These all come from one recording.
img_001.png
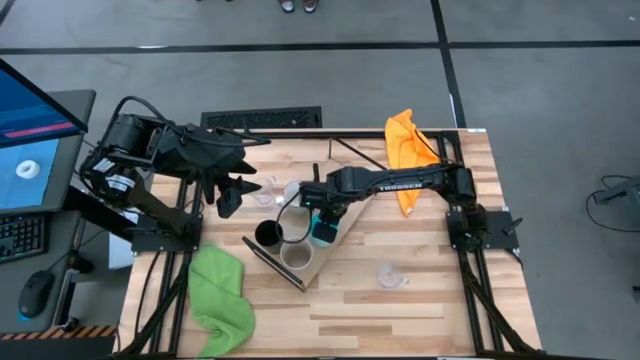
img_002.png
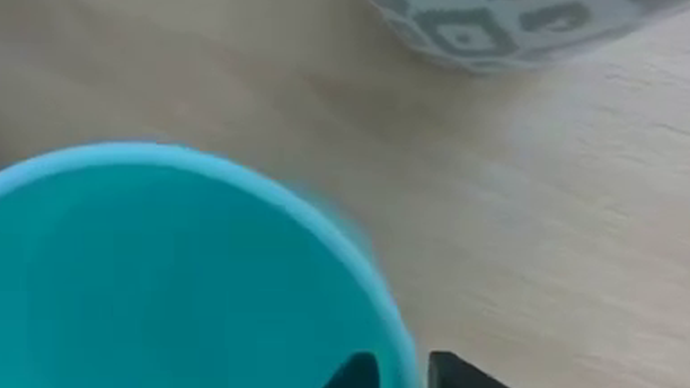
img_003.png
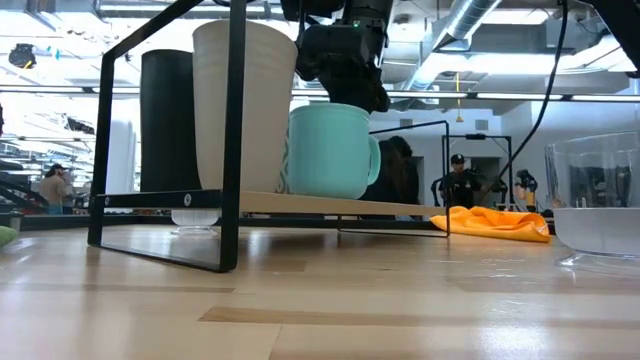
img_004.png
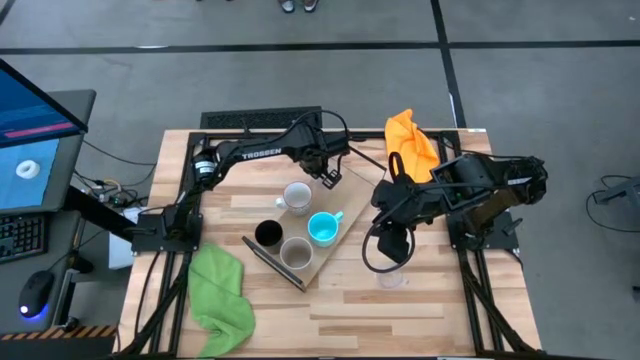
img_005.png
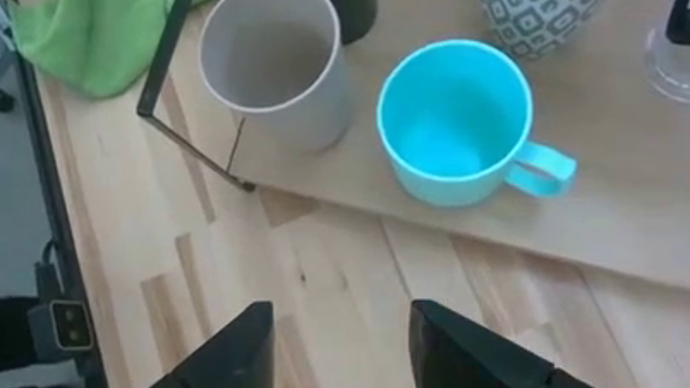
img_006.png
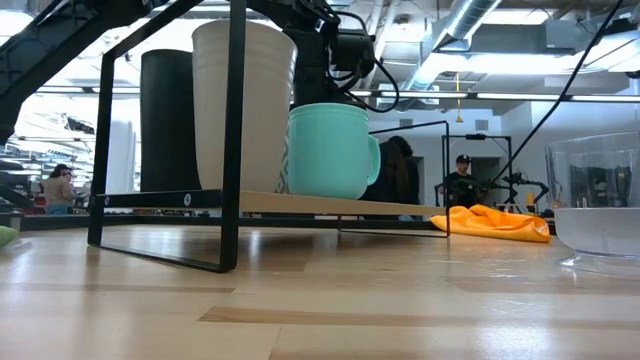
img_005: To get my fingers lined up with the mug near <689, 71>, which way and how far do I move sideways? Centering the tool tip on the mug near <689, 71> calls for a sideways translation of 260 millimetres right.
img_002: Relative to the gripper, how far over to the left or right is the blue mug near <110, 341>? The left/right gap between the gripper fingers and the blue mug near <110, 341> measures 69 millimetres left.
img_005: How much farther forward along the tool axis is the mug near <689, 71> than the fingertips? Only counting the approach direction, the mug near <689, 71> is forward of the fingertip plane by 291 millimetres.
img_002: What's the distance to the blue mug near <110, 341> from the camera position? The camera sees the blue mug near <110, 341> at a depth of 144 millimetres.
